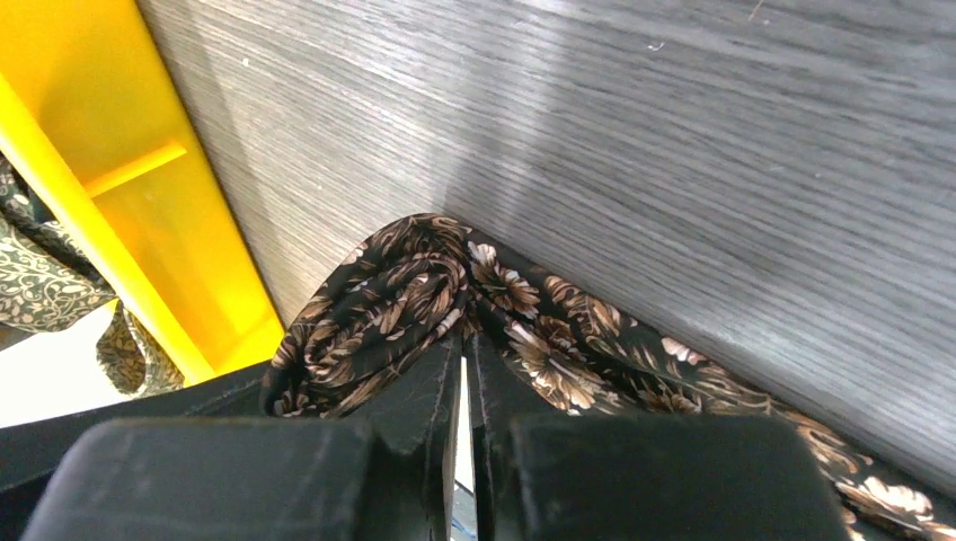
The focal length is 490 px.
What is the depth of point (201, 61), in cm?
17.2
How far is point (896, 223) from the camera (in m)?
0.07
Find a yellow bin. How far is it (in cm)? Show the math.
Location: (100, 147)
Edge pixels: (57, 216), (201, 150)
Size in the image = sqrt((201 - 57)**2 + (216 - 150)**2) = 158 px
Actual size ~ 6.0 cm
Depth = focal length * actual size / size in the image = 490 * 6.0 / 158 = 18.6 cm
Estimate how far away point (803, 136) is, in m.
0.07
